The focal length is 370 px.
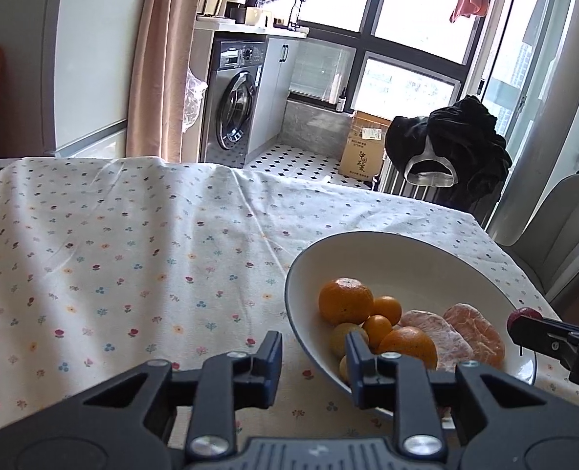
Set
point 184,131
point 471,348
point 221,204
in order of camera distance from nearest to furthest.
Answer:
point 471,348
point 221,204
point 184,131

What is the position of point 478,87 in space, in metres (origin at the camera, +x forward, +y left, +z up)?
(2.161, -1.306, 1.062)

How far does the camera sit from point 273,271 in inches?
12.61

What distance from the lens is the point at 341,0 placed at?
232.7 cm

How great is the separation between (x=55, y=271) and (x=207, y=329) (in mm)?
139

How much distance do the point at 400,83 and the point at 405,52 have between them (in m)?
0.27

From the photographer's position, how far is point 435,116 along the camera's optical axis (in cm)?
113.4

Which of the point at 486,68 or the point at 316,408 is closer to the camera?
the point at 316,408

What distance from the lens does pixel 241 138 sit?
2.03 meters

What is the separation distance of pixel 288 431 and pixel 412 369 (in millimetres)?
137

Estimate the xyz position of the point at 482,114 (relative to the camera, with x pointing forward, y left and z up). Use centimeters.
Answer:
(107.1, -65.0, 42.3)

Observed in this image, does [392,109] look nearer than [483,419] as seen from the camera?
No

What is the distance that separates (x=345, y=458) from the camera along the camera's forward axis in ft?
0.18

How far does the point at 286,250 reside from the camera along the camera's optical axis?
0.35 metres

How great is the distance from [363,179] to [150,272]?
2.28 meters

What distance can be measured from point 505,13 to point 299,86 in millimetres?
1645

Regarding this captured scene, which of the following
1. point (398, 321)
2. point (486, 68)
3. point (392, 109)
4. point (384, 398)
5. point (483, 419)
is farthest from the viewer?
point (392, 109)

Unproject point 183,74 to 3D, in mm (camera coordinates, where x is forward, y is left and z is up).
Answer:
(1144, 375, 562)

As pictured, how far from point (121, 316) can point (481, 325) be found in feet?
0.92

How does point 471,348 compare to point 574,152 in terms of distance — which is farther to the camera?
point 574,152

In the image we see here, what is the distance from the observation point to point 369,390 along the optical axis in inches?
3.72

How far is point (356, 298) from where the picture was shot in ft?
0.82

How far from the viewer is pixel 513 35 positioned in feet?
5.18
